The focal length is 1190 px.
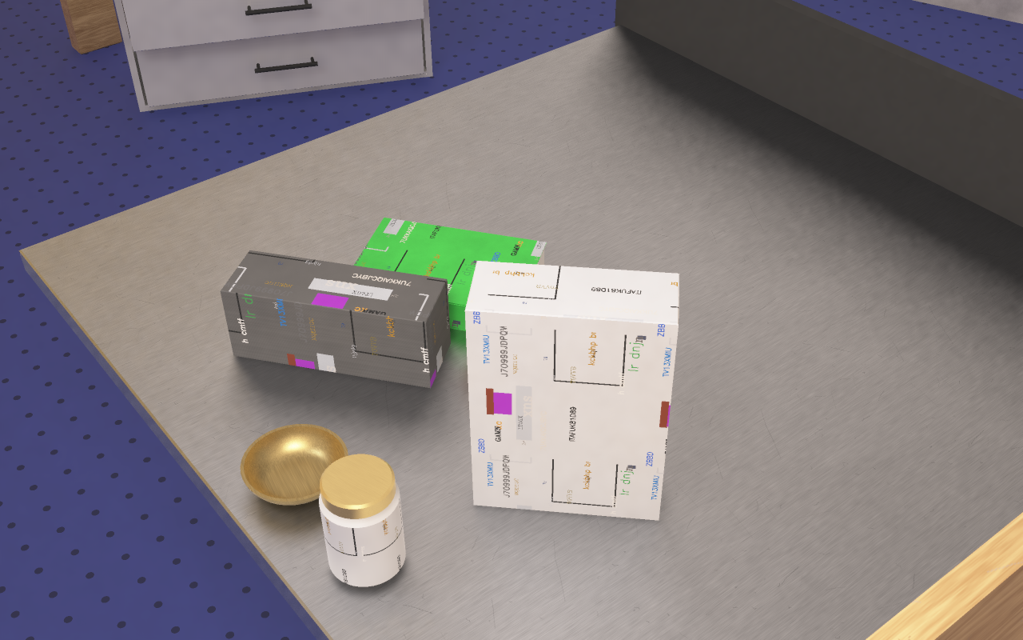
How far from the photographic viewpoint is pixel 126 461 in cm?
195.4

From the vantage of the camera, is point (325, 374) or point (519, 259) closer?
point (325, 374)

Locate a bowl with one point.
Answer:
(290,462)

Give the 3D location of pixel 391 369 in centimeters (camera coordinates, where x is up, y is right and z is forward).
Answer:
(-4.6, -11.3, 112.5)

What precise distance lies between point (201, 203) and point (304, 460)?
17.80 inches

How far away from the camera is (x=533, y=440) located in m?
0.96

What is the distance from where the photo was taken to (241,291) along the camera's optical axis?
111.6 centimetres

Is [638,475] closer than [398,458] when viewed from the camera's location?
Yes

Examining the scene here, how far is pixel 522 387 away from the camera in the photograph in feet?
3.02

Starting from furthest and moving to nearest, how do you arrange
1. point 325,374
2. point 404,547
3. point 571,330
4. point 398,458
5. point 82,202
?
point 82,202, point 325,374, point 398,458, point 404,547, point 571,330

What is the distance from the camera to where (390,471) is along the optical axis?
3.000 ft

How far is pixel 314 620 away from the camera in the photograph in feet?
3.04

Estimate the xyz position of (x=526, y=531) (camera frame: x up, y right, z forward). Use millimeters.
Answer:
(-176, 12, 991)

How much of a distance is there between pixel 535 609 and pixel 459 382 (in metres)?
0.27

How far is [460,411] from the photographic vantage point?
1104 millimetres

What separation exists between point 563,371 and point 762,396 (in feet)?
0.95

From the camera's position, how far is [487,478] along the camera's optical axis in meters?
0.99

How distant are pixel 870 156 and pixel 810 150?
7.1cm
